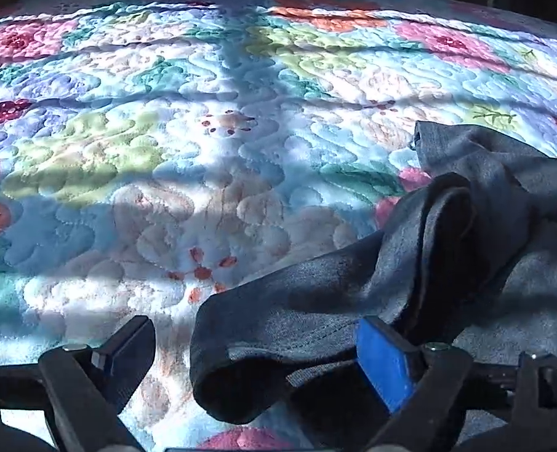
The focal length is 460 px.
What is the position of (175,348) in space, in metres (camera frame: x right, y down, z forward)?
(-0.048, 0.058, 0.208)

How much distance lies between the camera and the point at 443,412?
7.2 centimetres

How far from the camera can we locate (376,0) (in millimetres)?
671

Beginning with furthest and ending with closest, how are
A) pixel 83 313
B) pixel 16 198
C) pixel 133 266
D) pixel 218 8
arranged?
pixel 218 8
pixel 16 198
pixel 133 266
pixel 83 313

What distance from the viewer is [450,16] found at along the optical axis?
2.178ft

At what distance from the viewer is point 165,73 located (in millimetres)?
421

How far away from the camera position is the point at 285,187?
30.5cm

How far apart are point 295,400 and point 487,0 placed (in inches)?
52.31

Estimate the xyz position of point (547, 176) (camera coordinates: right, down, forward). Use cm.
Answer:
(19.3, -3.4, 28.8)

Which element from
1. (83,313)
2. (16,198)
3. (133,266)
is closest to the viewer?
(83,313)

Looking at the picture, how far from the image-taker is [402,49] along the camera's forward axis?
507mm

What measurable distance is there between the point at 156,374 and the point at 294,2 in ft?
1.976

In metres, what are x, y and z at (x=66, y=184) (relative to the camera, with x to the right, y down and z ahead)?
(-0.145, -0.028, 0.290)

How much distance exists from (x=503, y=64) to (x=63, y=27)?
58.2 cm

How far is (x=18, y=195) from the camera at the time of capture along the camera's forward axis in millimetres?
278

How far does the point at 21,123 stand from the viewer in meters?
0.347

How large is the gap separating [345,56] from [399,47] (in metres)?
0.079

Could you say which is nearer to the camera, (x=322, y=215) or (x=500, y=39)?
(x=322, y=215)

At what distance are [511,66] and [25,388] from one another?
63.2cm

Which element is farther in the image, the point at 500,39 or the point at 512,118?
the point at 500,39

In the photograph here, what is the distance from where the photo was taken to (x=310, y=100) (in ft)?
1.334

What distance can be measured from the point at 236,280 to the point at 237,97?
0.211 meters

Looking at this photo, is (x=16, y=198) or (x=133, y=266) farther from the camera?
(x=16, y=198)
